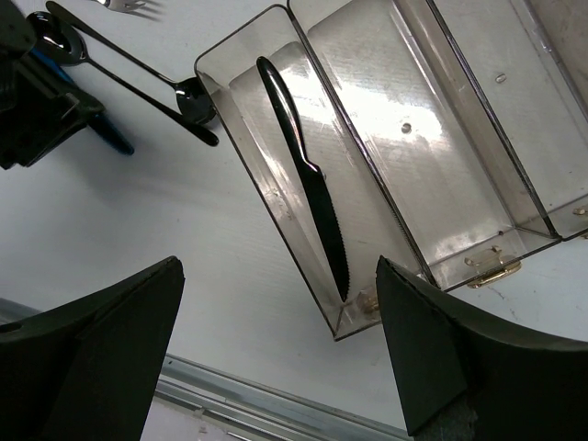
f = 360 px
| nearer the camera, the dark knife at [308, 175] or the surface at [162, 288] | the surface at [162, 288] |
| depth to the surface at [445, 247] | 29 centimetres |
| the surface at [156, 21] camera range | 32 centimetres |
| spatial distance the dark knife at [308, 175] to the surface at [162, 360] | 21 centimetres |
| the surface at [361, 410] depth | 32 centimetres |
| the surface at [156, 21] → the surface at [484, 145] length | 30 centimetres |
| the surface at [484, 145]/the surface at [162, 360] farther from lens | the surface at [484, 145] |
